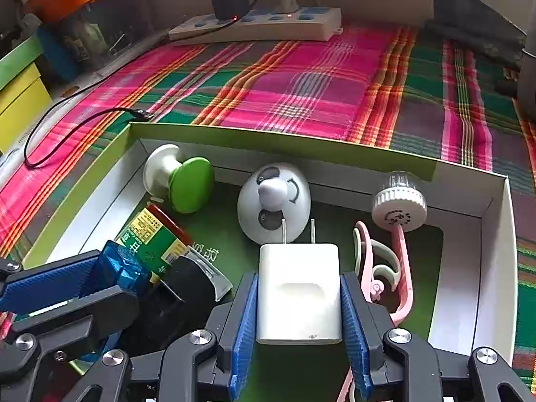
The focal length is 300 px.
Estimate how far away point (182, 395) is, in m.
0.055
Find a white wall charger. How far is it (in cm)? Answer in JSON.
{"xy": [300, 297], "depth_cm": 10.6}
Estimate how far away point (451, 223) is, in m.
0.141
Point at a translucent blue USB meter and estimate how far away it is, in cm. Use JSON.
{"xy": [121, 269], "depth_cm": 10.2}
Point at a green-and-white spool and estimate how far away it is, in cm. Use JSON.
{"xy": [183, 178], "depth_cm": 15.1}
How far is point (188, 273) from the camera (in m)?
0.122
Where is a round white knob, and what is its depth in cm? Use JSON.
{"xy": [398, 204], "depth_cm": 12.6}
